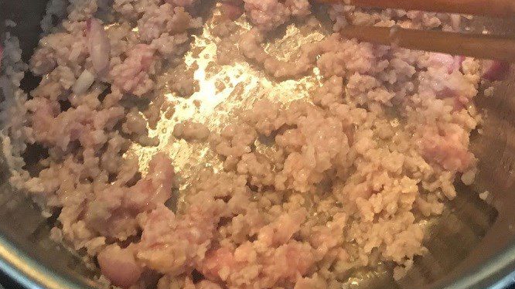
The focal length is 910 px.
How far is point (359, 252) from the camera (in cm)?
30.3
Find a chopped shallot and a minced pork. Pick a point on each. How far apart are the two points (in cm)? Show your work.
Chopped shallot: at (98, 45), depth ≈ 32.0 cm
Minced pork: at (273, 148), depth ≈ 32.1 cm
Offset across the image ≈ 7.2 cm
Depth offset = 32.1 - 32.0 = 0.1 cm
Distance = sqrt(offset across the image^2 + depth offset^2) = sqrt(7.2^2 + 0.1^2) = 7.2 cm
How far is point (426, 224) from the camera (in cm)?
31.0
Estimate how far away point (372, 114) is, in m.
0.324
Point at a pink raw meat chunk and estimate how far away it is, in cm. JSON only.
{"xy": [131, 201], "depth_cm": 29.7}
